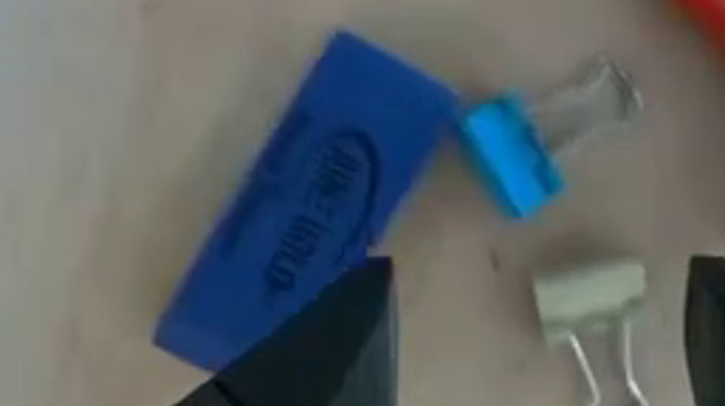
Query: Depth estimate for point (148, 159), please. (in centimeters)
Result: 12.7
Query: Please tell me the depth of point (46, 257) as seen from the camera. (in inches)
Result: 5.1
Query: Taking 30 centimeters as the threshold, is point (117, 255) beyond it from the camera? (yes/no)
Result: no
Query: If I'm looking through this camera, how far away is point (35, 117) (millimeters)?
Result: 128
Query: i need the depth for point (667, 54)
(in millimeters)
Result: 121
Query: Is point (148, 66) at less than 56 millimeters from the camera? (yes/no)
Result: no
